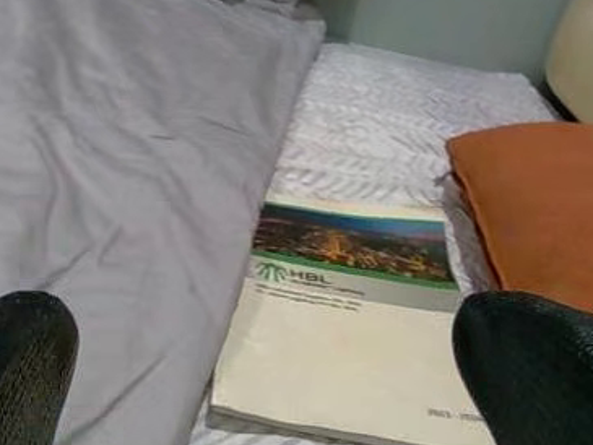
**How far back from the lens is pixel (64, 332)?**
Looks like 9.6cm.

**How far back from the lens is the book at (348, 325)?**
Looks like 50.5cm.

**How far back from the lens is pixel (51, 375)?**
Looks like 8.9cm.

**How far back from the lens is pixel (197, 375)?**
Looks like 42.5cm.

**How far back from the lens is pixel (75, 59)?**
Looks like 78.4cm.

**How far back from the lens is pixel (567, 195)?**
Looks like 57.2cm.

